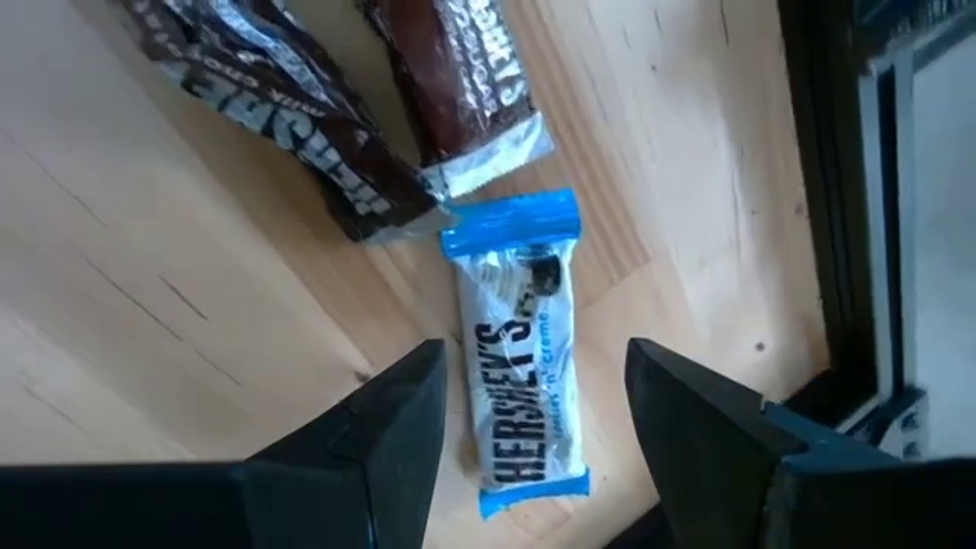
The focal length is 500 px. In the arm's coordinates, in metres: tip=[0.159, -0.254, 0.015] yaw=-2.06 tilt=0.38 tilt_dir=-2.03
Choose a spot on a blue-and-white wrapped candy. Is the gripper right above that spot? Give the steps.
Blue-and-white wrapped candy: at (516, 366)
Spot straight below the gripper: (522, 336)
Error right in the image ≈ -0.002 m
Error up in the image ≈ -0.008 m
Image right, in the arm's axes = (cos(yaw), sin(yaw)) = (cos(-2.06), sin(-2.06)) = (-0.470, -0.883)
Image up, in the arm's axes = (-sin(yaw), cos(yaw)) = (0.883, -0.470)
Move = error right × image right + error up × image up = -0.002 × (-0.470, -0.883) + (-0.008) × (0.883, -0.470) = (-0.006, 0.006) m
Target = tip + move = (0.159, -0.254) + (-0.006, 0.006) = (0.153, -0.248) m
Distance to move = √((-0.006)² + 0.006²) = 0.008 m
Lined up (within 0.02 m)? 0.008 < 0.02, so yes
